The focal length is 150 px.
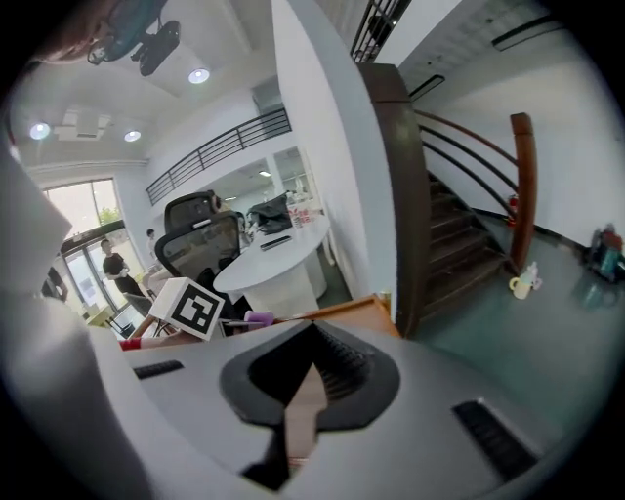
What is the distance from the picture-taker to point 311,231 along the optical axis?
2.221 ft

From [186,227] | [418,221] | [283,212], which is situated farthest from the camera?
[283,212]

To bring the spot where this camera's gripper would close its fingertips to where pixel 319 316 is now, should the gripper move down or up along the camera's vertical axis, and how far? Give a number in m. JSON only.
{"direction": "down", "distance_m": 0.119}

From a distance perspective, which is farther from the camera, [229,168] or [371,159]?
[229,168]

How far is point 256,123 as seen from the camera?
336.4 centimetres

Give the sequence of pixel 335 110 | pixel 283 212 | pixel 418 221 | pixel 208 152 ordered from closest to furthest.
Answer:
pixel 335 110
pixel 418 221
pixel 283 212
pixel 208 152

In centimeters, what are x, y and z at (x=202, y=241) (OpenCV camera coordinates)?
(-59.2, -2.6, 69.2)

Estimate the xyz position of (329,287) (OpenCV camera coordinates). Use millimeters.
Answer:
(189, 431, 1494)

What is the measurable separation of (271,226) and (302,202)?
1.360ft

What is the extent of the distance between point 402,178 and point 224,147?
16.464ft

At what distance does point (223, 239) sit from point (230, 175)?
4.20m

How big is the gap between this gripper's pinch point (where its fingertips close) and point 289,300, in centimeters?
45.6

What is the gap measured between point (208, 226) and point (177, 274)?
1.002ft

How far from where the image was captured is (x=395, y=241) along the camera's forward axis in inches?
17.25

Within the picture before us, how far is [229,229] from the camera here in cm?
83.6

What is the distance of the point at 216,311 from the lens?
6.87 inches

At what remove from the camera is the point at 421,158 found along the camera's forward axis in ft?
1.12

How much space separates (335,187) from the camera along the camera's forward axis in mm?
668

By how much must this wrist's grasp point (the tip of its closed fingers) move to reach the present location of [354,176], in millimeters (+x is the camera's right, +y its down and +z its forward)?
(126, -245, 265)

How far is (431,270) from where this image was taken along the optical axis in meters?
0.95

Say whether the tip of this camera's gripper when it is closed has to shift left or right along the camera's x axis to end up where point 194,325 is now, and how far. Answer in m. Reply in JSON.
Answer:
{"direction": "left", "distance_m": 0.139}

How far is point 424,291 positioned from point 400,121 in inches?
24.74

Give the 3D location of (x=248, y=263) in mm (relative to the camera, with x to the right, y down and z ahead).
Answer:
(-270, 72, 599)

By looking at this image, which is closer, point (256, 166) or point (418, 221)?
point (418, 221)

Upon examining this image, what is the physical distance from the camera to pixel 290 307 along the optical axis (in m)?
0.54

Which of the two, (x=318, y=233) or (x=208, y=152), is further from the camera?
(x=208, y=152)

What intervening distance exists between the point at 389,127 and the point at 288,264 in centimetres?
51.2
